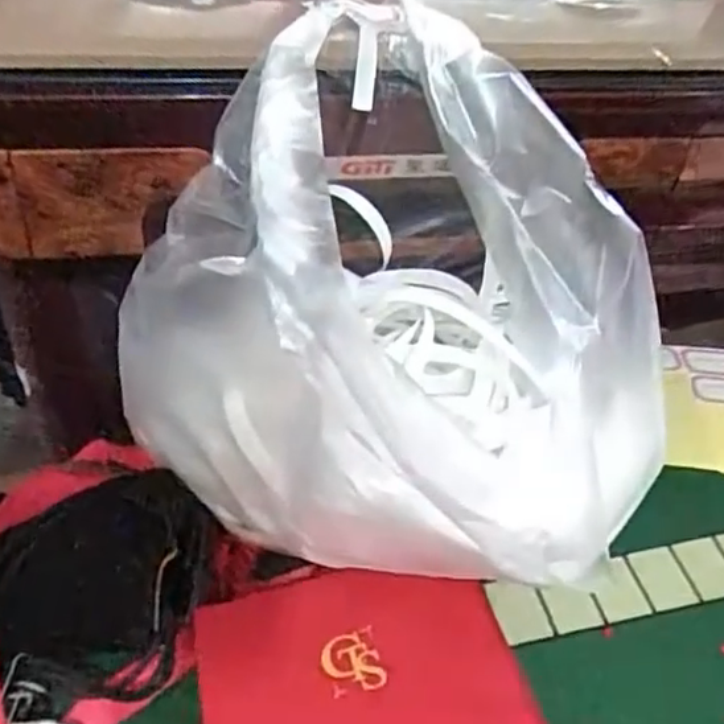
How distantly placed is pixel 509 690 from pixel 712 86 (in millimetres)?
337

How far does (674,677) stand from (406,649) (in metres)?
0.157

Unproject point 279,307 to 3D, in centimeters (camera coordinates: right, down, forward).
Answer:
(-2.5, -1.7, 24.6)

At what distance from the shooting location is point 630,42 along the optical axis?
50.1cm

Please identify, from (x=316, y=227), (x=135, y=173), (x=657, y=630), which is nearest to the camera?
(x=316, y=227)

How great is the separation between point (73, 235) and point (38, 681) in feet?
0.731

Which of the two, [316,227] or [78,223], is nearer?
[316,227]

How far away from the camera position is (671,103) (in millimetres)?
436

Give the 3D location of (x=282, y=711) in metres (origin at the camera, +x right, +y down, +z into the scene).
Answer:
(-0.036, 0.158, 0.378)

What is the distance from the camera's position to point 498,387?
1.282 feet

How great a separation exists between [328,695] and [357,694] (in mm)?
13

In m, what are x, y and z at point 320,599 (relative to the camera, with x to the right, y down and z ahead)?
(-0.021, 0.119, 0.416)

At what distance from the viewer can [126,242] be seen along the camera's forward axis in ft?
1.425

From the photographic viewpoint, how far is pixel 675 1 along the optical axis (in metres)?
0.487

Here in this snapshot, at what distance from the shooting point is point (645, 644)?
45.0 cm

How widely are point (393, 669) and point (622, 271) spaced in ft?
0.723

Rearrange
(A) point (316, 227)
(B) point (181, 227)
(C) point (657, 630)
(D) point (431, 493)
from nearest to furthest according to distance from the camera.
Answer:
(A) point (316, 227) < (D) point (431, 493) < (B) point (181, 227) < (C) point (657, 630)

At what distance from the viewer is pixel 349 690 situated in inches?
15.03

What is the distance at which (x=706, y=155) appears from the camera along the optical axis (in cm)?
45.3

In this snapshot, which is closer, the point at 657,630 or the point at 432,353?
the point at 432,353

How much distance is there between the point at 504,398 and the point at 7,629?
0.270 meters

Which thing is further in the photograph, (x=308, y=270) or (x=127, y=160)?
(x=127, y=160)

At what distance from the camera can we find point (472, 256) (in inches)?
19.13
